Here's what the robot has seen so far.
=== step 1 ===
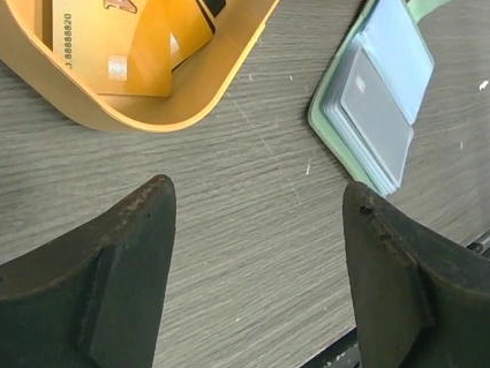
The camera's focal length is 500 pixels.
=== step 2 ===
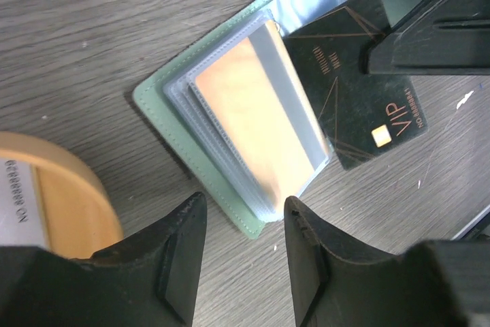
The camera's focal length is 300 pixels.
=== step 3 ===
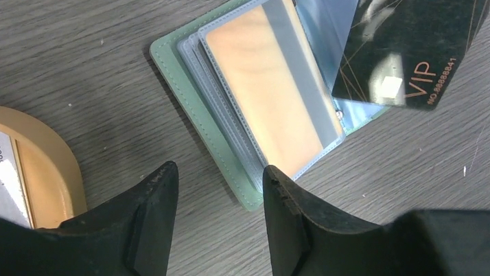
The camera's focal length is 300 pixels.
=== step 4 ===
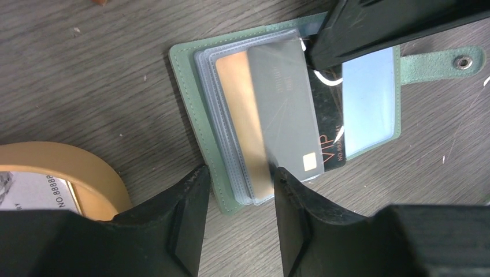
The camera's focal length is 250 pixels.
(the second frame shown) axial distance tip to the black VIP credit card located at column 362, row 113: 4.5 centimeters
